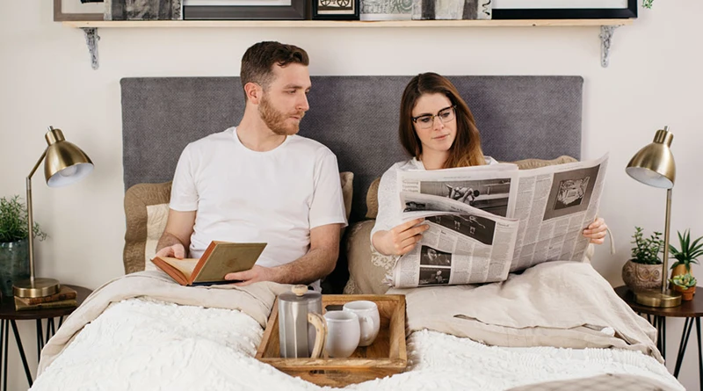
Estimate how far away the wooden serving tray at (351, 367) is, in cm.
139.8
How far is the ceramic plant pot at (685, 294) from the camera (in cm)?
226.6
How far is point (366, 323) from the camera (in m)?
1.59
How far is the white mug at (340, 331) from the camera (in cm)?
148.9
